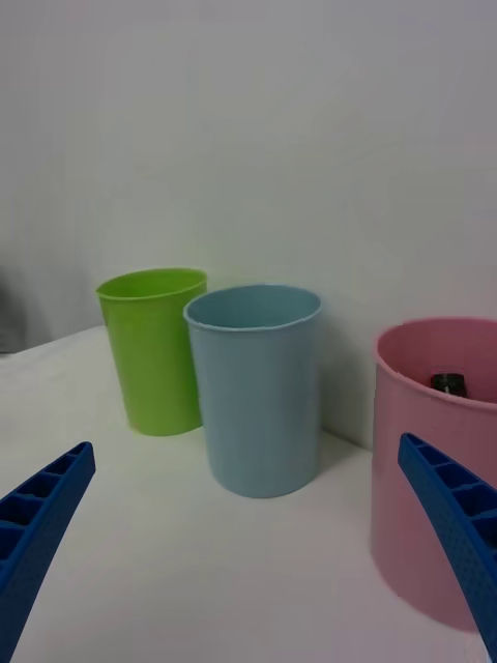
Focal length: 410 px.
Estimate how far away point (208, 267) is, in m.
0.69
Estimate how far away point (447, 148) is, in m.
0.38
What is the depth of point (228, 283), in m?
0.67
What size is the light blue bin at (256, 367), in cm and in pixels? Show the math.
True size ≈ 26.7 cm
Edges: (252, 285), (252, 496)
Apparent size = 496 - 285 = 211 px
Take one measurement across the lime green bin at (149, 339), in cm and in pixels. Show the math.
True size ≈ 26.5 cm
Edges: (151, 269), (151, 434)
Apparent size = 434 - 269 = 165 px
